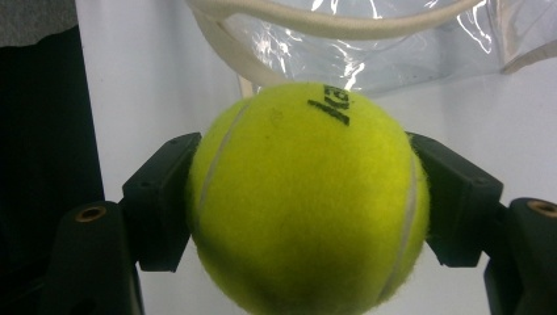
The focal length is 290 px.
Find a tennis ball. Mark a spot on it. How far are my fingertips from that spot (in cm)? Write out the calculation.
Where the fingertips would meet: pixel (300, 174), depth ≈ 11.2 cm
Tennis ball: pixel (308, 200), depth ≈ 6.3 cm
Ahead = object depth - fingertip depth = 6.3 - 11.2 = -4.9 cm
Right of the fingertips ≈ -0.2 cm
Down from the fingertips ≈ 0.3 cm
Distance = sqrt(ahead^2 + right^2 + down^2) = sqrt((-4.9)^2 + (-0.2)^2 + 0.3^2) = 4.9 cm
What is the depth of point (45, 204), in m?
0.339
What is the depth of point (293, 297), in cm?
6.6
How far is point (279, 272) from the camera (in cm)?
6.4
